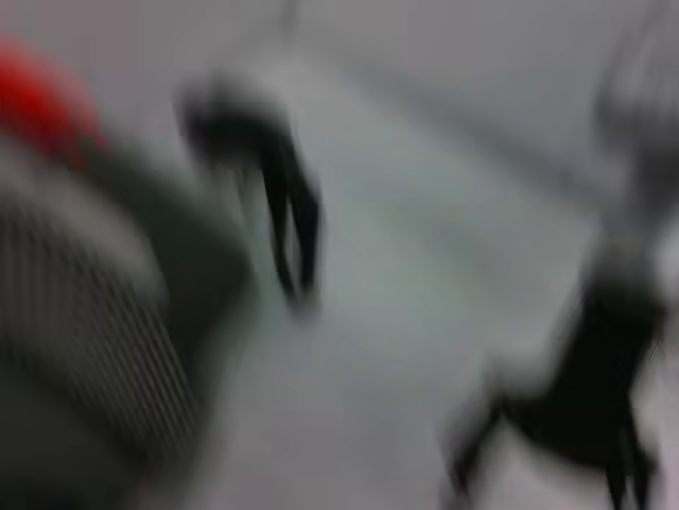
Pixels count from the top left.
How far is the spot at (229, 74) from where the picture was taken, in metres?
0.659 metres from the camera.
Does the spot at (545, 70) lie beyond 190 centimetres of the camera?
Nope.
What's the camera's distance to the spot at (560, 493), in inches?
It's about 17.9 inches away.
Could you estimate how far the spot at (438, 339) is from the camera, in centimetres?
The camera is 51.5 centimetres from the spot at (438, 339).
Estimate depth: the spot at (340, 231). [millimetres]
The camera is 561 millimetres from the spot at (340, 231).
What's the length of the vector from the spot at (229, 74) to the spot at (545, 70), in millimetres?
Somewhere around 379 millimetres.
